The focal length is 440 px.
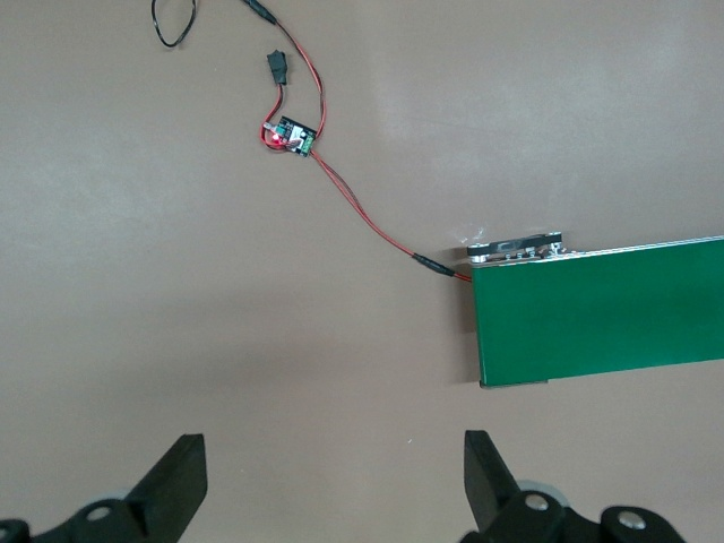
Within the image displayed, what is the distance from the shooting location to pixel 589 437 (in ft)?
2.05

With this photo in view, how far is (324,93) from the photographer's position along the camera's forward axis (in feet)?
1.82

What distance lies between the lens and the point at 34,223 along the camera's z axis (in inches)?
23.15

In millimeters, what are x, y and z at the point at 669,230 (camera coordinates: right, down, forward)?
(401, -61, 573)

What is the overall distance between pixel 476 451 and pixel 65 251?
647 mm

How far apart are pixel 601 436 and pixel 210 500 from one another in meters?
0.58

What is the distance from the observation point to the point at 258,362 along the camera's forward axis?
0.61 m

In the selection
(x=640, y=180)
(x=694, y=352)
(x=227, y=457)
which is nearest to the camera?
(x=694, y=352)

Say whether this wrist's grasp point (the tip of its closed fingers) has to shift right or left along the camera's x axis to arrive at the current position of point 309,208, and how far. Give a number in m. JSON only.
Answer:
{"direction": "left", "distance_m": 0.064}

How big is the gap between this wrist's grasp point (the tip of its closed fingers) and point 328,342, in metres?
0.45

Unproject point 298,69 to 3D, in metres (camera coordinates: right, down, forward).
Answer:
(-0.085, -0.261, 0.549)

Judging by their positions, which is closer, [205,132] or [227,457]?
[205,132]

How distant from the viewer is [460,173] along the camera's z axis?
0.57m

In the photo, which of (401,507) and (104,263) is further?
(401,507)

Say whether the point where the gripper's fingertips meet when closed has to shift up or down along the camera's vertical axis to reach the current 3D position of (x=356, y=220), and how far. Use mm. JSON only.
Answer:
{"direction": "up", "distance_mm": 137}

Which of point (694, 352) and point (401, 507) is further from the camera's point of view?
point (401, 507)

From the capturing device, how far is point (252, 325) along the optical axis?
1.988 feet

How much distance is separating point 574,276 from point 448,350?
0.19 metres

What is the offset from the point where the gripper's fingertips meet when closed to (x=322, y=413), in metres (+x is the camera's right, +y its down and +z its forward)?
(-0.050, 0.133, 0.461)

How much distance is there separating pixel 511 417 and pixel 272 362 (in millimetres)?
349

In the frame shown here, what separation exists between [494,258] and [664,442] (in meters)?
0.39

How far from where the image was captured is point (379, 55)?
54.6cm

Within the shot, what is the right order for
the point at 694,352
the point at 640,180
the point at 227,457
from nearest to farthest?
the point at 694,352, the point at 640,180, the point at 227,457

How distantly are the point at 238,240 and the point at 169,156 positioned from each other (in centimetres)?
14.0

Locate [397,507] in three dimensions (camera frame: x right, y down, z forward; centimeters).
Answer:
(4.8, 34.3, 64.8)

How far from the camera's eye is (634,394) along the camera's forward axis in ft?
2.01

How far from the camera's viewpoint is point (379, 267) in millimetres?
590
